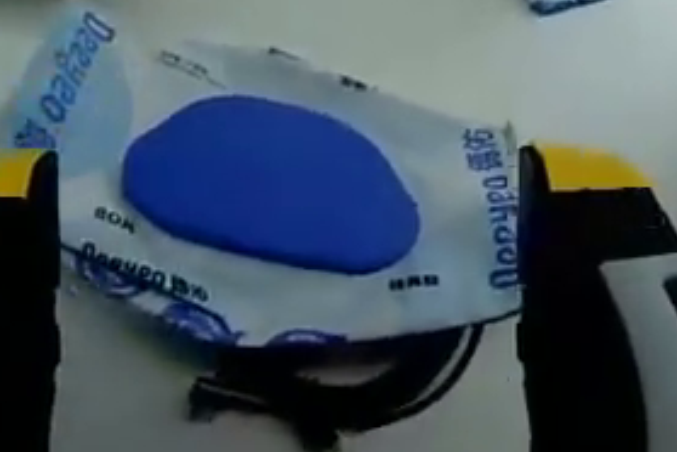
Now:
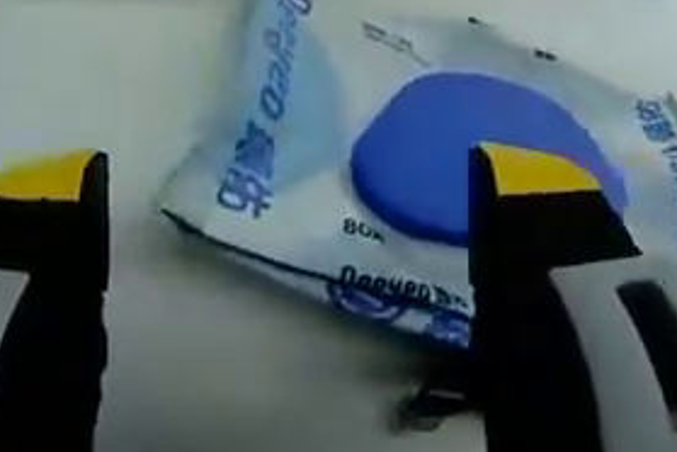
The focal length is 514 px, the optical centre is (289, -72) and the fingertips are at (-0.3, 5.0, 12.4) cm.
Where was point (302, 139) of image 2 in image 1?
[82, 142]
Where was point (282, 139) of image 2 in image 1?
[63, 139]
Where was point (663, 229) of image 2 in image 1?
[472, 258]
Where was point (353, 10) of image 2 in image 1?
[157, 39]
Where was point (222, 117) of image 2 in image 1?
[7, 117]
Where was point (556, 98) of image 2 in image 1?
[355, 124]
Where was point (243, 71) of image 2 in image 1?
[26, 85]
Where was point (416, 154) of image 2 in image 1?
[190, 162]
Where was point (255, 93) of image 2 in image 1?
[35, 99]
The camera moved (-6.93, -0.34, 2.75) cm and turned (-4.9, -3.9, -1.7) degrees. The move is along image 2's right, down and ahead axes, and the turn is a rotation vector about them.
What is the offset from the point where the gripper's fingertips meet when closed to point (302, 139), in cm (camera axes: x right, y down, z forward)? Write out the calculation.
In image 1: (82, 142)
Lens distortion: too large to triangulate
Depth by eye ≈ 14.4 cm
Right of the camera ≈ 0.4 cm
Down from the camera ≈ 6.3 cm
From the fingertips = (right, down, depth) - fingertips = (0.4, 6.3, 14.4) - (-0.3, 5.0, 12.4) = (0.7, 1.3, 2.0) cm
Between the fingers? no
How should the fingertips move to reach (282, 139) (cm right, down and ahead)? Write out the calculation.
In image 1: (63, 139)
Lens distortion: too large to triangulate
Depth by eye ≈ 14.1 cm
Right of the camera ≈ -0.2 cm
Down from the camera ≈ 6.1 cm
From the fingertips = (right, down, depth) - fingertips = (-0.2, 6.1, 14.1) - (-0.3, 5.0, 12.4) = (0.1, 1.1, 1.7) cm
Between the fingers? no
